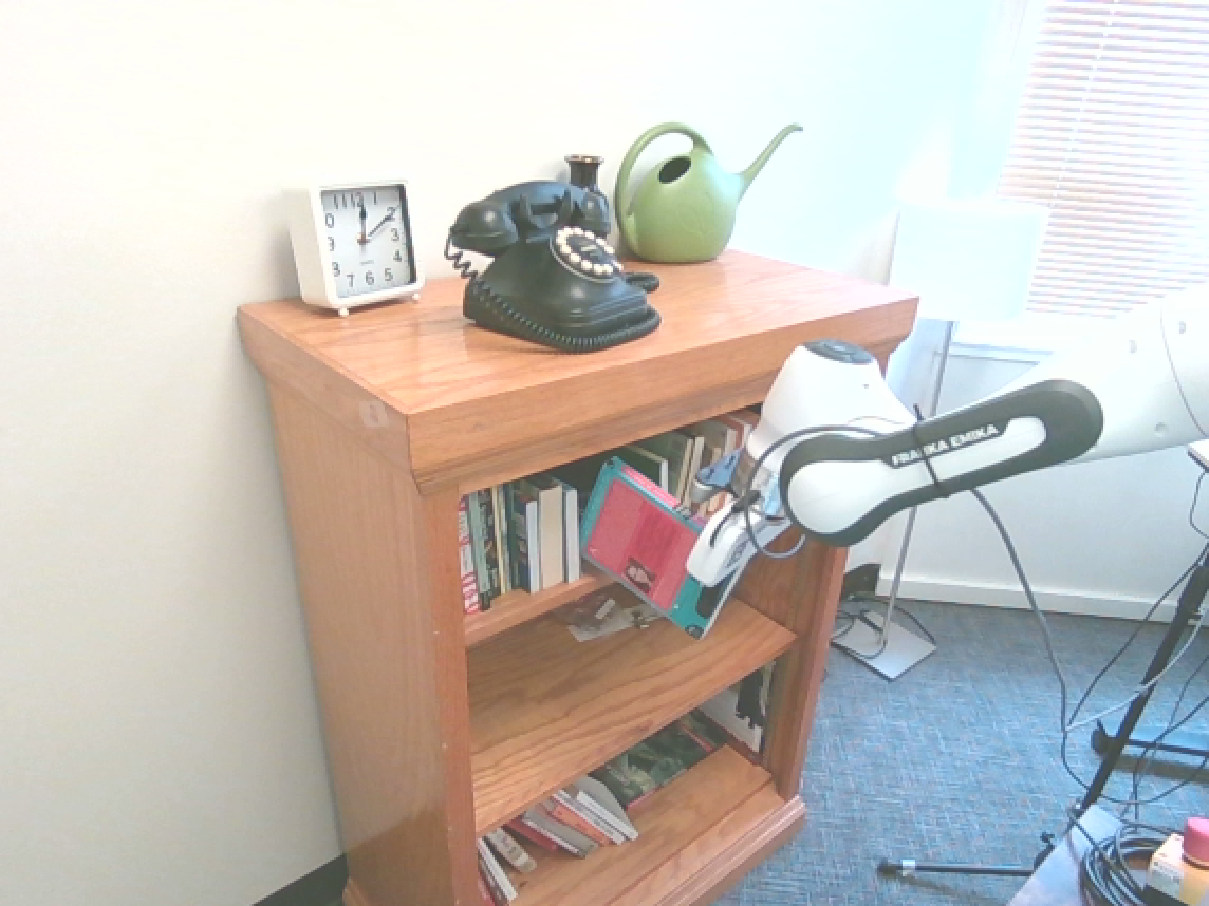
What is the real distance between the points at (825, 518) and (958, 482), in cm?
11.0
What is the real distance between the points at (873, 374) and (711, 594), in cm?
31.6
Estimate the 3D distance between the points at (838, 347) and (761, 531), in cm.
21.1
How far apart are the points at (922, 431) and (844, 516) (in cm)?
9.4
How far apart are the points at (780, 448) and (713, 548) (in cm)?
11.8
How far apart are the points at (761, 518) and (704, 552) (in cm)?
7.0
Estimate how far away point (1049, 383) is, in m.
0.625
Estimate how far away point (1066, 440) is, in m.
0.618
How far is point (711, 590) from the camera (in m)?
0.973
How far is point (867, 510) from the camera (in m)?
0.707
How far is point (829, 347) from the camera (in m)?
0.806
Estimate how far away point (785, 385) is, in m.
0.814
